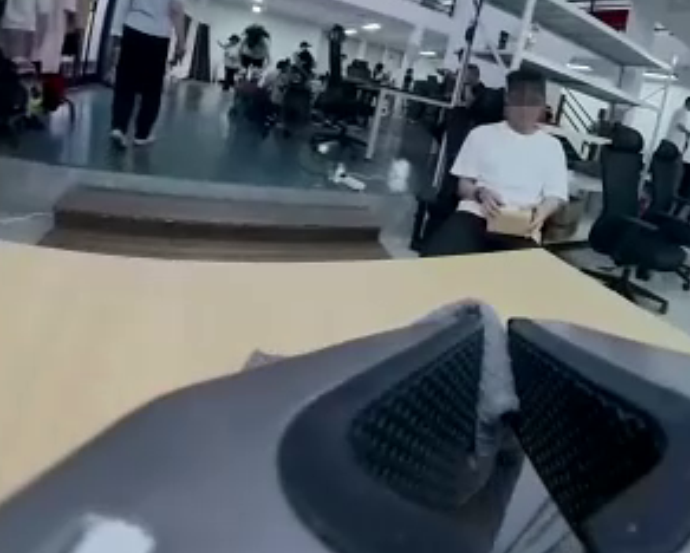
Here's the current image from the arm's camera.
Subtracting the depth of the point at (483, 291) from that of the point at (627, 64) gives 5.4 ft.
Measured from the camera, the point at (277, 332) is 1.5 ft away.
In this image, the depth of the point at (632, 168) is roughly 5.4 ft.
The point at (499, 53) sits 5.7 ft from the camera.
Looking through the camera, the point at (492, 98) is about 4.7 ft away.
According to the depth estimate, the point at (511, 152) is 4.5 ft from the camera.
